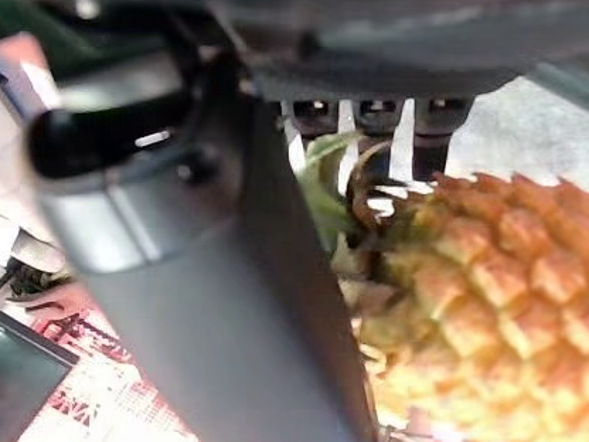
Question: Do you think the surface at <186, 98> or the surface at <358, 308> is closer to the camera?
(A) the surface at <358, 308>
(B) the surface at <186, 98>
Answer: B

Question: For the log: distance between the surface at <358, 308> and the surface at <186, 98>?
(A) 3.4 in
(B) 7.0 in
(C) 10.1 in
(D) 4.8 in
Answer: A

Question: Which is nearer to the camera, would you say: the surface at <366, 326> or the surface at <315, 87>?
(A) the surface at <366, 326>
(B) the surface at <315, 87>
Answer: B

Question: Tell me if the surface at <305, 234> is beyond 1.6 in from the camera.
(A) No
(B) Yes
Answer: B

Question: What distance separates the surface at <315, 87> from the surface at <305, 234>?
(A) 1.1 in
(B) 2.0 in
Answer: A

